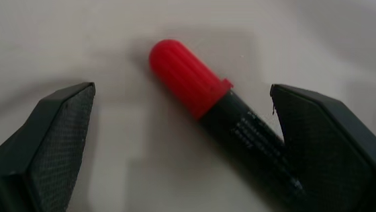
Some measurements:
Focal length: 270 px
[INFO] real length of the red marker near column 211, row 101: 7.5 centimeters
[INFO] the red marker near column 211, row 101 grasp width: 1.7 centimeters
